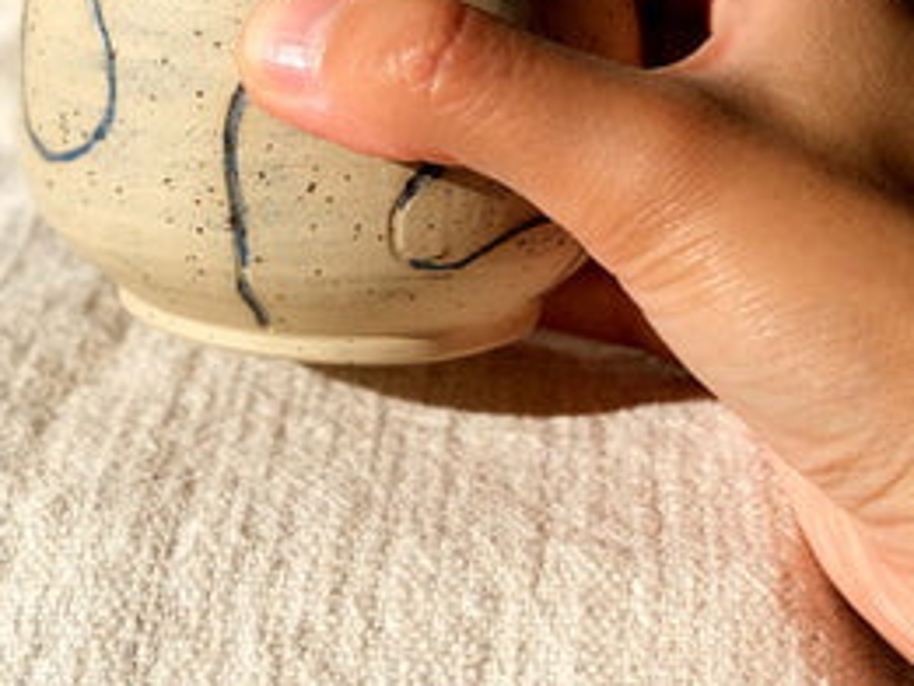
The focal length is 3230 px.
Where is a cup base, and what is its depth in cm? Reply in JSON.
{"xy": [341, 341], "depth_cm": 45.3}
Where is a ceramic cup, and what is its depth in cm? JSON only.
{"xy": [183, 96], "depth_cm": 43.5}
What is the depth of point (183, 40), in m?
0.43
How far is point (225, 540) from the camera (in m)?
0.44
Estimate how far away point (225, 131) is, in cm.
43.3
